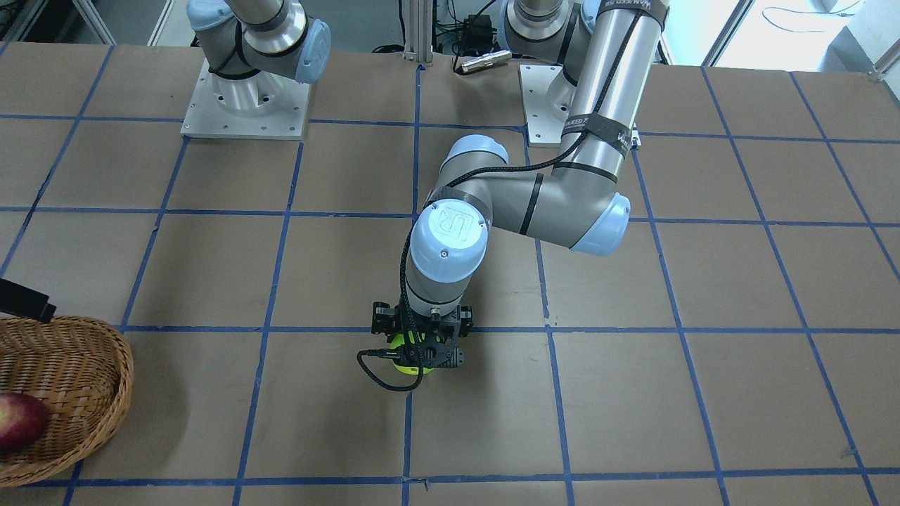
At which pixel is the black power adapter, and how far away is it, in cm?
(476, 31), 223.8 cm
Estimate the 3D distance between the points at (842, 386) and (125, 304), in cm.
124.2
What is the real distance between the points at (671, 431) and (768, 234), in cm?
47.7
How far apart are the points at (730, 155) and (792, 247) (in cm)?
24.2
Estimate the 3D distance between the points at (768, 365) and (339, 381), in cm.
73.8
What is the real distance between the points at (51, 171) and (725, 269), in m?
1.347
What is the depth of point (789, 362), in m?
0.859
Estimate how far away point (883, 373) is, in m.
0.853
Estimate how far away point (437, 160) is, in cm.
103.9
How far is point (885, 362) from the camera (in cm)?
86.7
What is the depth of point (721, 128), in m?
1.136
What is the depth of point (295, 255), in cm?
91.4
